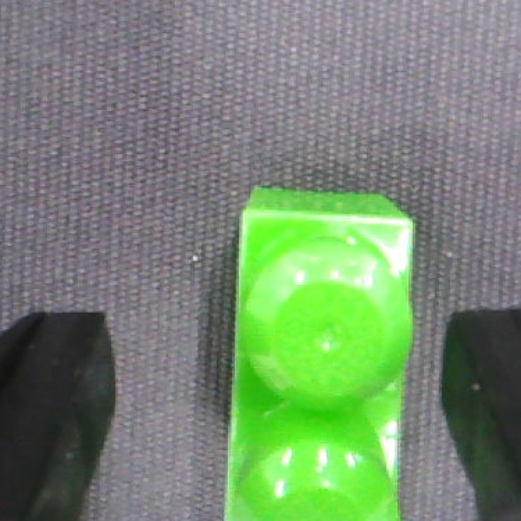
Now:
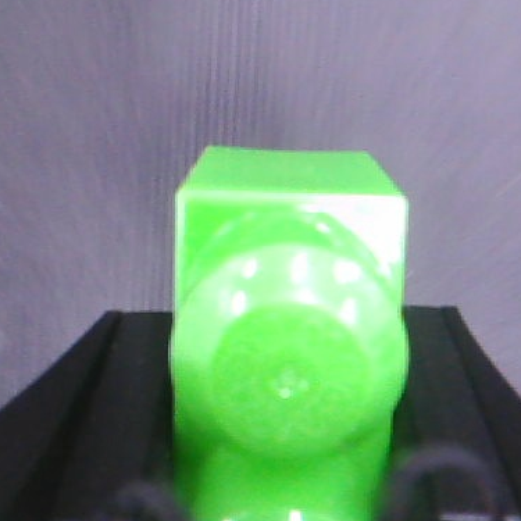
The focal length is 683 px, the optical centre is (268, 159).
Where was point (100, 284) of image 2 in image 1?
[100, 273]
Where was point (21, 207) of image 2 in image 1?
[11, 187]
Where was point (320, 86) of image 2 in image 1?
[348, 47]
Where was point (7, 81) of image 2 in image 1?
out of view
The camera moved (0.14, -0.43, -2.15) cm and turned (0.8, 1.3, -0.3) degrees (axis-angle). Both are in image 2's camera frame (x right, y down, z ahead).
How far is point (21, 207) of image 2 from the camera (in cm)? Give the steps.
In image 1: (11, 187)
Lens distortion: small
With the camera's turn undone = (11, 187) rotated by (-0.8, -1.3, 0.3) degrees = (-7, 195)
Shift in x = -7 − 21 = -28 px
Pixels from centre = -7 − 268 = -275 px
Depth = (focal length × move right − pixels from centre × move ahead) / shift = (683 × 0.14 − (-275) × (-2.15)) / (-28) = (95.62 − 591.25) / (-28) = -495.63 / (-28) = 17.7 cm
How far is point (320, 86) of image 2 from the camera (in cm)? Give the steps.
In image 1: (348, 47)
Lens distortion: small
With the camera's turn undone = (348, 47) rotated by (-0.8, -1.3, 0.3) degrees = (333, 57)
Shift in y = 57 − 86 = -29 px
Pixels from centre = 57 − 159 = -102 px
Depth = (focal length × move down − pixels from centre × move ahead) / shift = (683 × (-0.43) − (-102) × (-2.15)) / (-29) = (-293.69 − 219.3) / (-29) = -512.99 / (-29) = 17.7 cm
